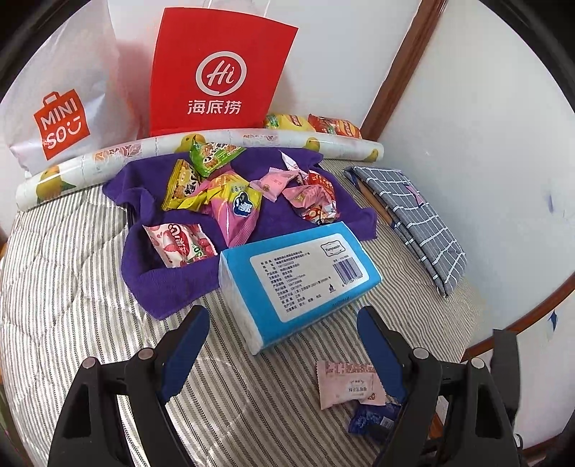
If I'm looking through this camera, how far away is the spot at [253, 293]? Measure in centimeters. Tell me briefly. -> I'd say 17.4cm.
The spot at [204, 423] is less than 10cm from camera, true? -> No
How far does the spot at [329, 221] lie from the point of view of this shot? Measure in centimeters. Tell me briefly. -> It's roughly 30.2cm from the lens.
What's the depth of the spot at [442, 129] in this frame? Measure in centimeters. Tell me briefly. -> 48.1cm.
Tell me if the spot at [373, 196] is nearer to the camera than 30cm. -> No
